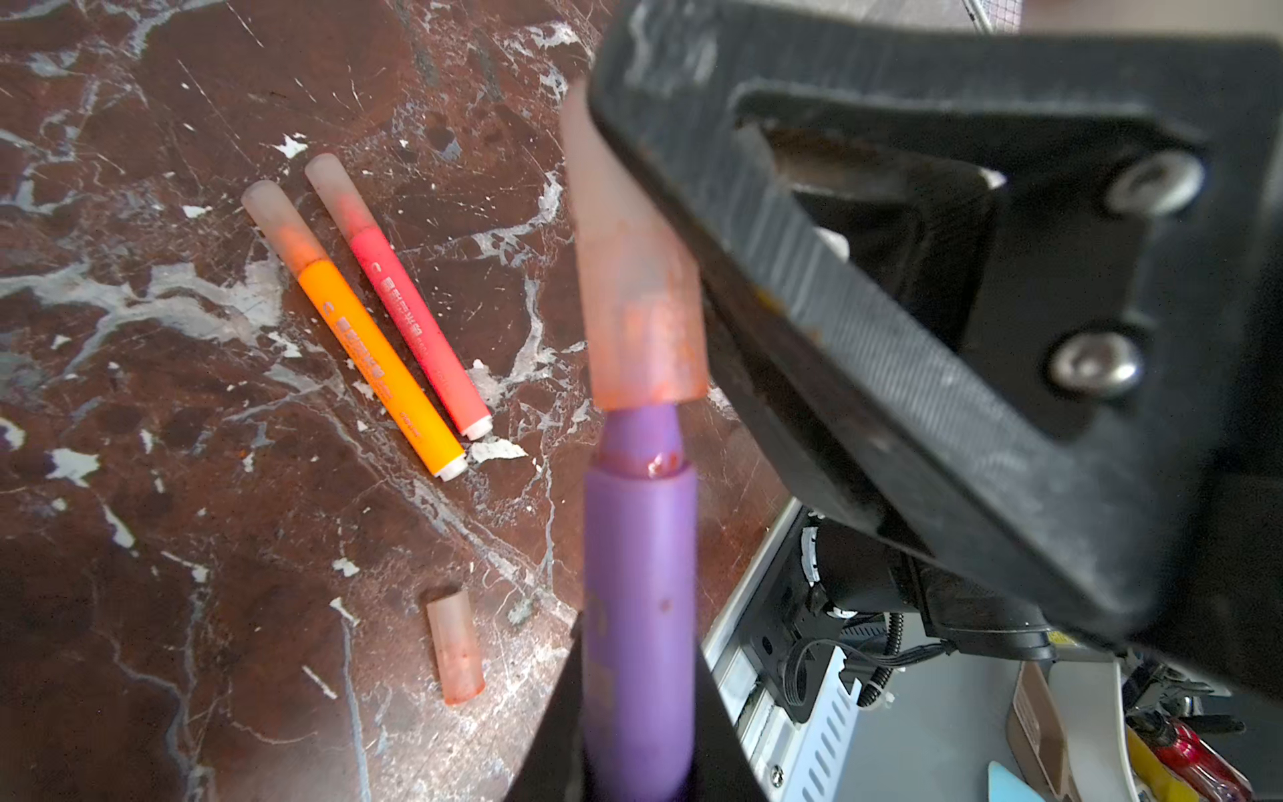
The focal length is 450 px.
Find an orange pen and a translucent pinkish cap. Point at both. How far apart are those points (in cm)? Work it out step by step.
Orange pen: at (264, 202), depth: about 18.1 cm
Translucent pinkish cap: at (639, 271), depth: about 5.3 cm
Gap across the image: about 16.2 cm
Depth gap = 18.1 - 5.3 = 12.8 cm
Distance = sqrt(gap across the image^2 + depth gap^2) = sqrt(16.2^2 + 12.8^2) = 20.6 cm
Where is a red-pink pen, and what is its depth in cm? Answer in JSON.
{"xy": [398, 293], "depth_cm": 20.2}
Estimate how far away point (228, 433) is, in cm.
16.2
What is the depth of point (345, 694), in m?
0.161
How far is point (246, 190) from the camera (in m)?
0.179
